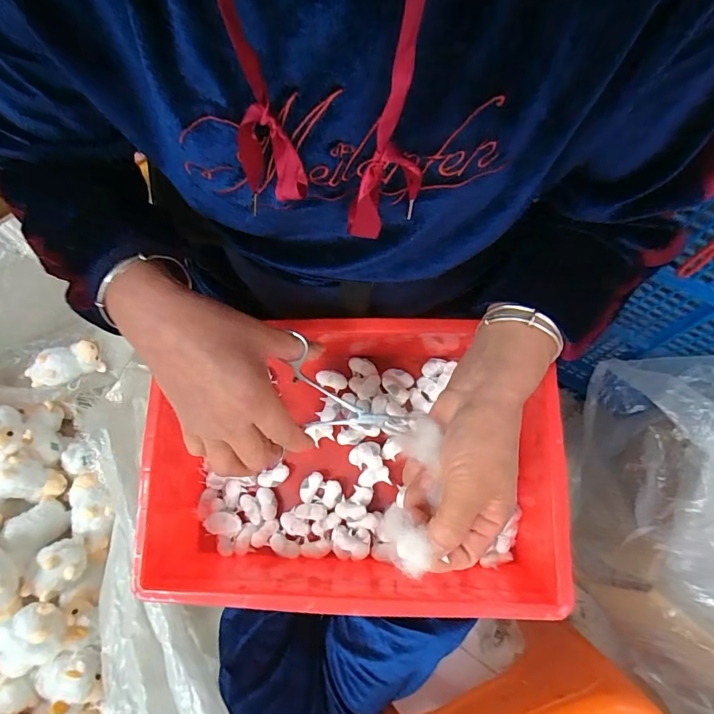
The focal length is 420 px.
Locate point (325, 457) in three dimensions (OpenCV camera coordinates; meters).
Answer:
(-0.034, 0.108, 0.455)

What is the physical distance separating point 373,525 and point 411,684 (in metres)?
0.219

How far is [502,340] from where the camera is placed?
1.018ft

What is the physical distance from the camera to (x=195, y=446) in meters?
0.317

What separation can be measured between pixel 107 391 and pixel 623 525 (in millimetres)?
850

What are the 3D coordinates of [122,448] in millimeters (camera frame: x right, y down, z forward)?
(-313, 123, 568)

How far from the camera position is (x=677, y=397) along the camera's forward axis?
479 mm

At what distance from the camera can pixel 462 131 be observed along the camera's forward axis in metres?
0.241

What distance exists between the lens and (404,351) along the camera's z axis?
18.47 inches

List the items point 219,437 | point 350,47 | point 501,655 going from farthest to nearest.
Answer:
1. point 501,655
2. point 219,437
3. point 350,47

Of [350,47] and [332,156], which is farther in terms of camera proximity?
[332,156]

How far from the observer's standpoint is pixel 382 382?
0.445m

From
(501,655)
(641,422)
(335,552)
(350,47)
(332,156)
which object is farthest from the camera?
(501,655)

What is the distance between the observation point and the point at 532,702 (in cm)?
43.5

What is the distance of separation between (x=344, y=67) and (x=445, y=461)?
9.27 inches

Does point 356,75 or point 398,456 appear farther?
point 398,456

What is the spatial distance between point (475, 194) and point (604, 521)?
0.481m

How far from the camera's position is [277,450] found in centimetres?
32.2

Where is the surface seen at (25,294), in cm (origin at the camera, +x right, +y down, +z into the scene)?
(-51.6, -9.7, 66.1)

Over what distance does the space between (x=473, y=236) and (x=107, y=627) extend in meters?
0.610

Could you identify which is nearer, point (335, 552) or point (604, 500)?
point (335, 552)

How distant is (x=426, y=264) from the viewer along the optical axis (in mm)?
350

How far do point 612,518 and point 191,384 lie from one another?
0.533 meters
